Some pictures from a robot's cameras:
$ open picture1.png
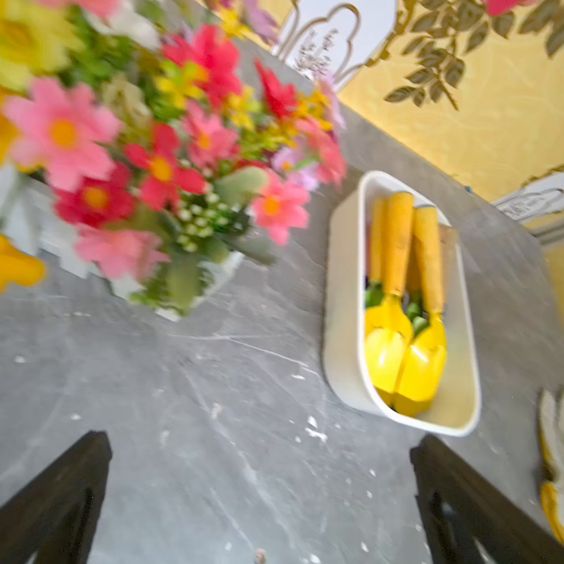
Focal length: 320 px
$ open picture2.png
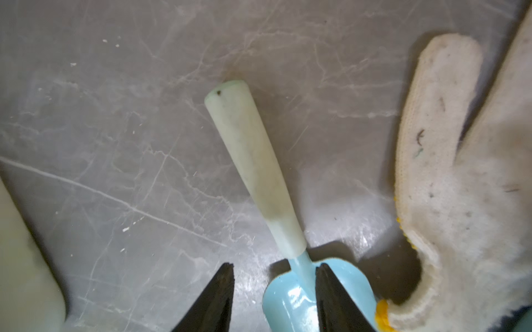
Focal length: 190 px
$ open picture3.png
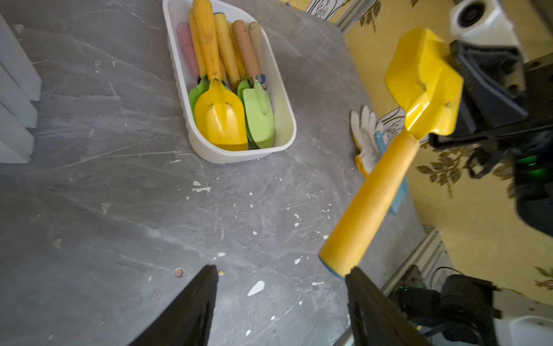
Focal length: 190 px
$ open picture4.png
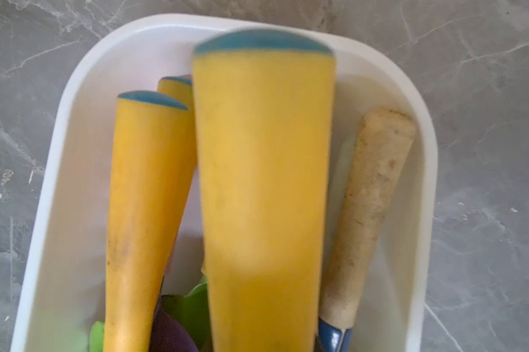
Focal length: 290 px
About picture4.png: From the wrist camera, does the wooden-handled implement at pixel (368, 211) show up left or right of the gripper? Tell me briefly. Right!
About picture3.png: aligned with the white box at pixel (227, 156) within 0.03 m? no
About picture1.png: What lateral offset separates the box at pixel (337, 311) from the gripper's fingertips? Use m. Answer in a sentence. I'd say 0.083 m right.
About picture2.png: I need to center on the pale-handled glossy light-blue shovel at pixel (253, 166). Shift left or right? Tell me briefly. Going by the photo, left.
